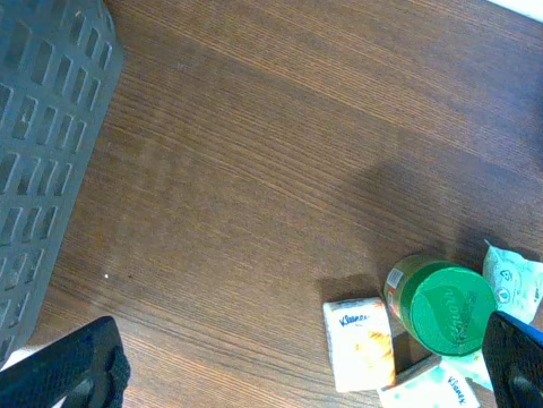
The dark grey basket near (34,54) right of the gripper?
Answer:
No.
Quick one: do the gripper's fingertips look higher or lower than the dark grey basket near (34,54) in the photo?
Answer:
Lower.
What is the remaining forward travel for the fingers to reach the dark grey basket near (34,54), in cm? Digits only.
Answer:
17.3
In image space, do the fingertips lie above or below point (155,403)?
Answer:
Above.
